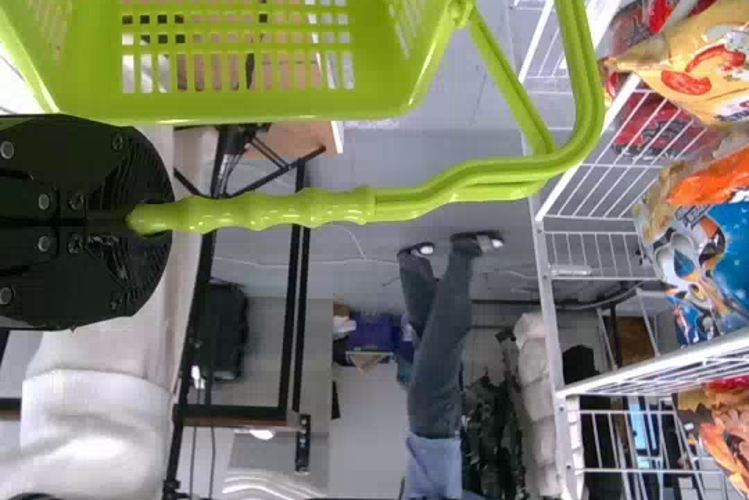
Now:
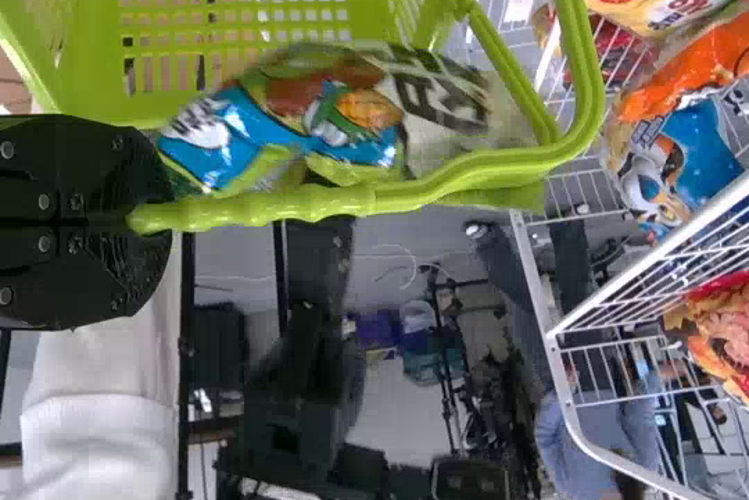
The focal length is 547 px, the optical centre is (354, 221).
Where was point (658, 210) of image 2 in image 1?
[689, 288]
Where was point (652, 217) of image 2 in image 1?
[682, 293]
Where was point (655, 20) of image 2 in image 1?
[723, 114]
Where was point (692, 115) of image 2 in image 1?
[743, 209]
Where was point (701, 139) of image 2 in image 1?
[747, 232]
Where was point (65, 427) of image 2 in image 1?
[66, 400]
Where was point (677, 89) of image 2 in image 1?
[734, 184]
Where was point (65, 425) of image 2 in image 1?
[66, 398]
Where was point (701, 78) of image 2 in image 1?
out of view
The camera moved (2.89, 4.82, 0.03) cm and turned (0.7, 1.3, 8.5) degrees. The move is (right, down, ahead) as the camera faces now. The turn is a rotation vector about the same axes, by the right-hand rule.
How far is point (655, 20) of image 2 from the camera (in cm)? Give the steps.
In image 1: (723, 114)
Lens distortion: small
With the camera's turn undone = (723, 114) rotated by (-0.7, -1.3, -8.5) degrees = (685, 71)
Shift in y = 71 − 20 = 51 px
Pixels from centre = 71 − 221 = -150 px
Depth = (focal length × move down − pixels from centre × move ahead) ÷ shift = (547 × 4.82 − (-150) × 0.03) ÷ 51 = (2636.54 − (-4.5)) ÷ 51 = 2641.04 ÷ 51 = 51.8 cm
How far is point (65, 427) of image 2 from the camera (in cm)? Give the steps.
In image 1: (66, 400)
Lens distortion: small
With the camera's turn undone = (66, 400) rotated by (-0.7, -1.3, -8.5) degrees = (79, 452)
Shift in y = 452 − 427 = 25 px
Pixels from centre = 452 − 221 = 231 px
Depth = (focal length × move down − pixels from centre × move ahead) ÷ shift = (547 × 4.82 − 231 × 0.03) ÷ 25 = (2636.54 − 6.93) ÷ 25 = 2629.61 ÷ 25 = 105.2 cm
